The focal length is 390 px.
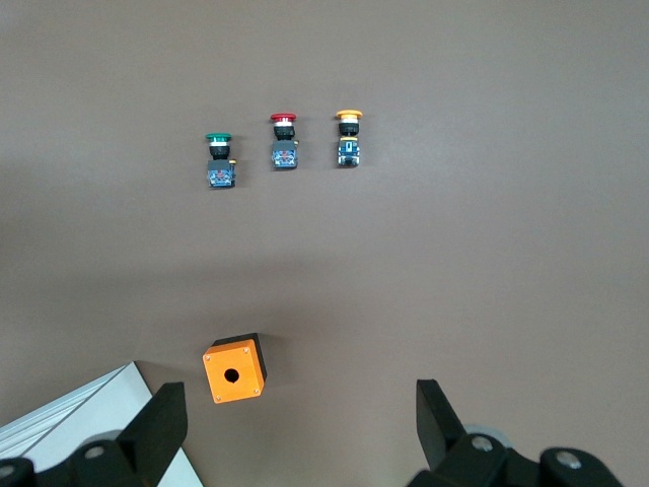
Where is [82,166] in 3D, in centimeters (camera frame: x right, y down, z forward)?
(-38.4, -12.3, 61.2)

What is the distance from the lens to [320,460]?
0.669m

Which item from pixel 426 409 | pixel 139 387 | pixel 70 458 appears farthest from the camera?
pixel 139 387

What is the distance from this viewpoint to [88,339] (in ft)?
2.120

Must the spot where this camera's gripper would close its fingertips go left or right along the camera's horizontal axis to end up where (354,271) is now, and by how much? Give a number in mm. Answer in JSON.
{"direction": "right", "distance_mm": 55}

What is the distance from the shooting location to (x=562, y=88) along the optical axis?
0.587 metres

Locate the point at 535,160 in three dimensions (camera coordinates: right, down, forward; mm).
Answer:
(323, -130, 601)

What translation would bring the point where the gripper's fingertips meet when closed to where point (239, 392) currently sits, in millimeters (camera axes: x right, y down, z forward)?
(-120, 162, 425)

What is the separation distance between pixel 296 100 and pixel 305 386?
457 mm

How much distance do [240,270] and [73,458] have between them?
0.534 meters

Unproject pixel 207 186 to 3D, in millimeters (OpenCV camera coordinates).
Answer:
(-187, -92, 613)

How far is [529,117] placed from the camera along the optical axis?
0.593 m

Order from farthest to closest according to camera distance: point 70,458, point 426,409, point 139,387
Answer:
point 139,387
point 426,409
point 70,458

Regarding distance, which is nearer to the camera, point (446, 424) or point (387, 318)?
point (446, 424)

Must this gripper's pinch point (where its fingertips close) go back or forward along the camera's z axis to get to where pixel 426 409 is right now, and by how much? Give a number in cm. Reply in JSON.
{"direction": "back", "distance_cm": 2.9}

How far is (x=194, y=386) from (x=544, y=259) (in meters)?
0.607

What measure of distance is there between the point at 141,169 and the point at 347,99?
1.108 ft

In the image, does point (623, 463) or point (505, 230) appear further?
point (623, 463)

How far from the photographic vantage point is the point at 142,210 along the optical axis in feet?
2.031

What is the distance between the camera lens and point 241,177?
0.611 m

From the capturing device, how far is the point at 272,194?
614 mm

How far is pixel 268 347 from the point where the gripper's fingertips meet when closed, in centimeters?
50.0

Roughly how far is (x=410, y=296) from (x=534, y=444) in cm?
33.8

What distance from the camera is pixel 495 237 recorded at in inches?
24.30

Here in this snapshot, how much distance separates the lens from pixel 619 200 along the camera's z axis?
606 millimetres

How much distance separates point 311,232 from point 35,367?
0.518m
